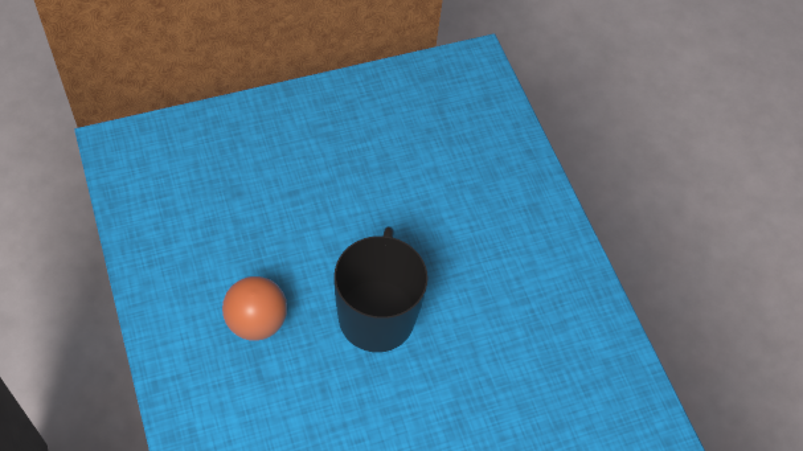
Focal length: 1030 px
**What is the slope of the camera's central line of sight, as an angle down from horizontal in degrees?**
58

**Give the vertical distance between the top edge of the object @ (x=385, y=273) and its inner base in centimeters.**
8.5

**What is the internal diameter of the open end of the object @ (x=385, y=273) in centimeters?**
9.0

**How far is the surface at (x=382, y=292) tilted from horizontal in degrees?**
0

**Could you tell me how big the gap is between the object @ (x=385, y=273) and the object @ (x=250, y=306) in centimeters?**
5.0

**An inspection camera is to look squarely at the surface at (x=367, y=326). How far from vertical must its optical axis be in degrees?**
88

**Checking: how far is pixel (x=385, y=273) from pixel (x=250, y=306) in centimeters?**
15.6

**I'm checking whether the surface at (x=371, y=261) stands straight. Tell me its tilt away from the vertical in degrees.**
3

